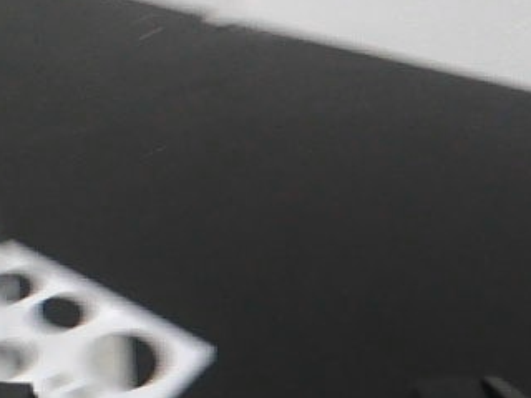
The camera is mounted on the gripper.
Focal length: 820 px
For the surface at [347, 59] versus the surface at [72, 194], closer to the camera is the surface at [72, 194].
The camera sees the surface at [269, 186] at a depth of 59.8 cm.
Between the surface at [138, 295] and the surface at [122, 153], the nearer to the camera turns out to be the surface at [138, 295].
